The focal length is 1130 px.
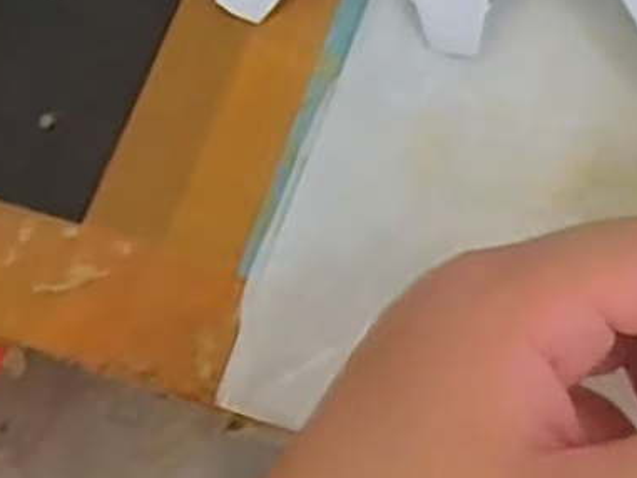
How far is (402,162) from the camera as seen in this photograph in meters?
0.29

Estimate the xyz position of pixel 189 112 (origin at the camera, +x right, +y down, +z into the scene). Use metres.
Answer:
(-0.034, -0.034, 0.306)

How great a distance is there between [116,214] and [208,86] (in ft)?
0.14

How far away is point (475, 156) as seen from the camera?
28.8cm

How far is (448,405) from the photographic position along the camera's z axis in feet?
0.59

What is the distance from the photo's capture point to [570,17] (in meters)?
0.30

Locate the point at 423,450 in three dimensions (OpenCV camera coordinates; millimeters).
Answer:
(16, 33, 177)

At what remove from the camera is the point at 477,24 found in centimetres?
29.4

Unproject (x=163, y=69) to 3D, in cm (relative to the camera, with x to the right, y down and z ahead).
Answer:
(-4.1, -4.6, 31.0)

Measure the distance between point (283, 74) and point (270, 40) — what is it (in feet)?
0.04

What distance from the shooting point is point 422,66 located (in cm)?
29.5

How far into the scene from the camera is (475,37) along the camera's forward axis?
0.967 feet

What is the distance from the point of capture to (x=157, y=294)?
0.947ft

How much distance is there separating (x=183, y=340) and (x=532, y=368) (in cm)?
12.3

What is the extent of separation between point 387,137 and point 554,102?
0.05m

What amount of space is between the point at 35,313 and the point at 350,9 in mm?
112

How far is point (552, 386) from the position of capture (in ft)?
0.60

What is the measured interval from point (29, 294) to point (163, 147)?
0.162 feet

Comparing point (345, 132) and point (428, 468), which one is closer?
point (428, 468)

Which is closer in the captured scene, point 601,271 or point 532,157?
point 601,271
